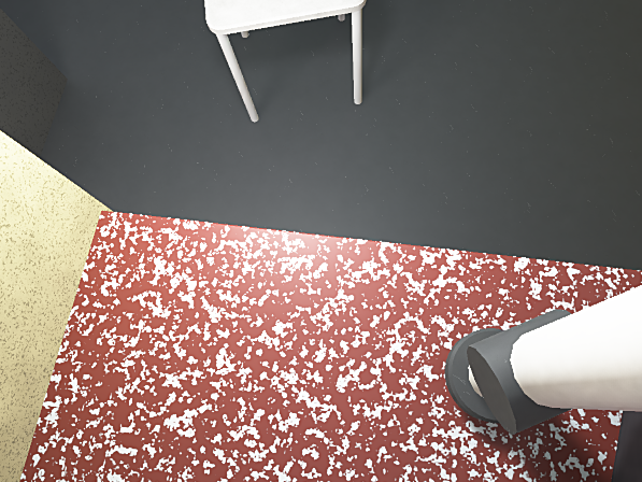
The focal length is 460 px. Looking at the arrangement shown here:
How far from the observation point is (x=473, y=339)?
0.607 metres

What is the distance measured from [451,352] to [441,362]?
0.026m

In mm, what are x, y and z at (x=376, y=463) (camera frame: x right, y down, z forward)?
(74, 293, 603)

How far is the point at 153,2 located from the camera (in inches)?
74.82

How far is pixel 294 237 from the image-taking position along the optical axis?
2.331 ft

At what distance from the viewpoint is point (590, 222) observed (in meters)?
1.465

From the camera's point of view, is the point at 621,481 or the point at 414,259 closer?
the point at 621,481

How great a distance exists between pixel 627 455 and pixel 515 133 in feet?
4.180

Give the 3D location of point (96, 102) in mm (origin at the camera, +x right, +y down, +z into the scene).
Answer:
(-851, -523, 1772)

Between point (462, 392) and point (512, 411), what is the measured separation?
0.596 ft

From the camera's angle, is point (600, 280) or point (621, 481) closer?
point (621, 481)

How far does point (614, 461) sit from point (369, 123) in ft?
4.235

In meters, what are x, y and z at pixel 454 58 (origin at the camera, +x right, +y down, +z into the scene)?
(0.492, -0.670, 1.697)

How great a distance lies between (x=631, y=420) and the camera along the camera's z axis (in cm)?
53.1

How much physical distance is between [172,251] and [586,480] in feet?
2.140

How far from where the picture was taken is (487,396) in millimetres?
475

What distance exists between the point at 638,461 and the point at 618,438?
146 millimetres

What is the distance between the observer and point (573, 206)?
148.6 centimetres

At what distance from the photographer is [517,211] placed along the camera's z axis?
1.497 meters

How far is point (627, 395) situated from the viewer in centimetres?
25.5
